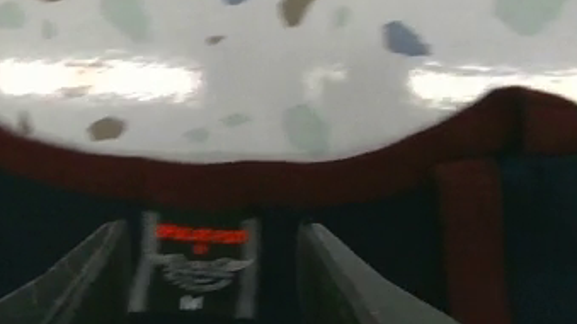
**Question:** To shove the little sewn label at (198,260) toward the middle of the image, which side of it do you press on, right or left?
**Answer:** left

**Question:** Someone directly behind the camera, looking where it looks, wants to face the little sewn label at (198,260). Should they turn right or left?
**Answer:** left

